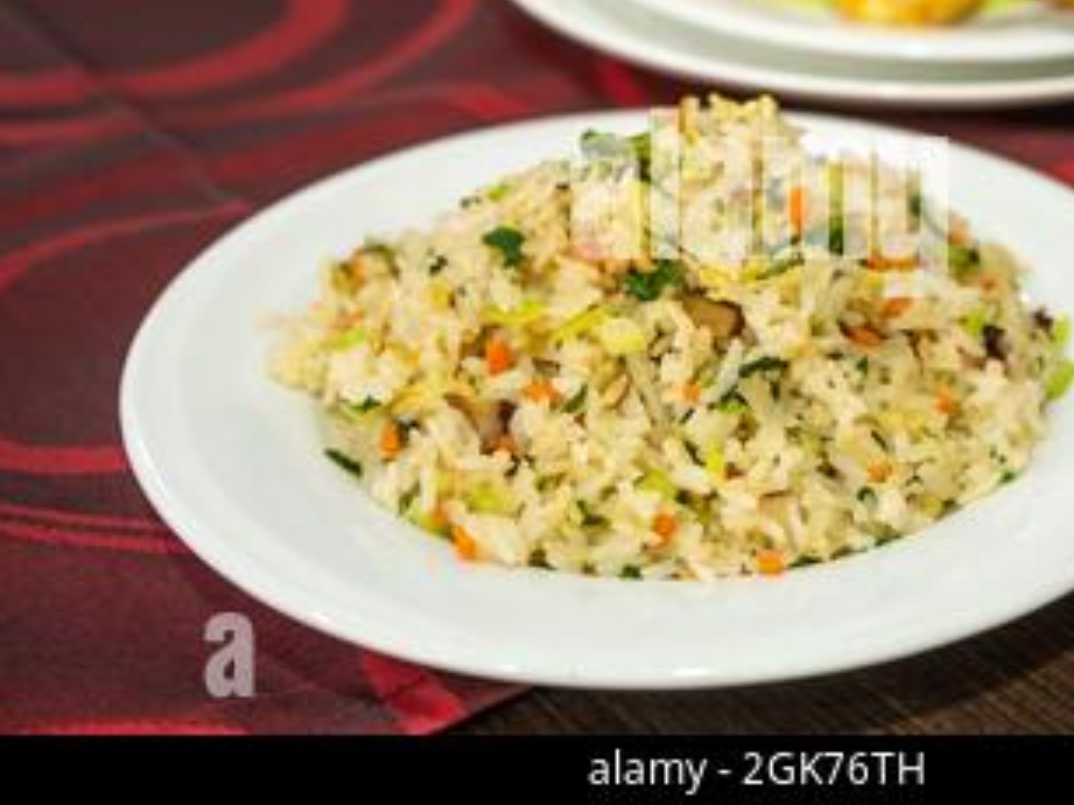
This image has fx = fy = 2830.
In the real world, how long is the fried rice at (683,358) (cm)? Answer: 18.0 cm.
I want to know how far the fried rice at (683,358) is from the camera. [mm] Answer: 639 mm.
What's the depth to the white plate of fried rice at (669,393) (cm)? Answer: 63.9 cm.
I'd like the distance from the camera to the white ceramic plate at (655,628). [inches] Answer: 23.1 in.
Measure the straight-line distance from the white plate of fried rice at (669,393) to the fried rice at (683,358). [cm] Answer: 0.9 cm.
